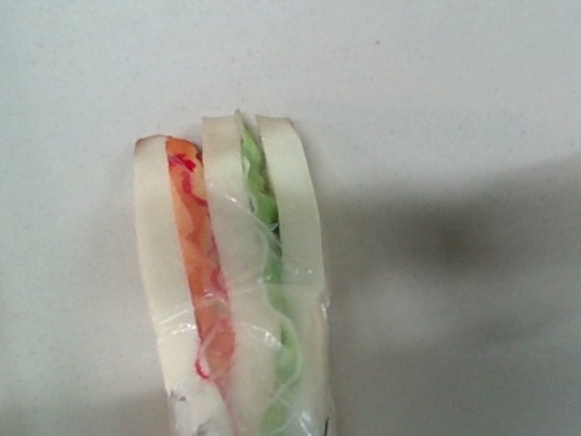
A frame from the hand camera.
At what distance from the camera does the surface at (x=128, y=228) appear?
approx. 0.189 meters
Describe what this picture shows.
A sandwich-like item in clear wrapping, with pale layers and orange-red and green fillings, lies on a plain light surface with a shadow to its right.
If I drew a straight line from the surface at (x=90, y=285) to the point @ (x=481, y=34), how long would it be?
approx. 0.152 meters
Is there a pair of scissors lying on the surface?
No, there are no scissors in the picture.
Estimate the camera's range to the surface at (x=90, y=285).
approx. 0.192 meters
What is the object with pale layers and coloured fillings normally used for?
It looks like a sandwich, which is normally eaten as a snack or light meal.
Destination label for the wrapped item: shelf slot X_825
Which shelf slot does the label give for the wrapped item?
Shelf slot X_825
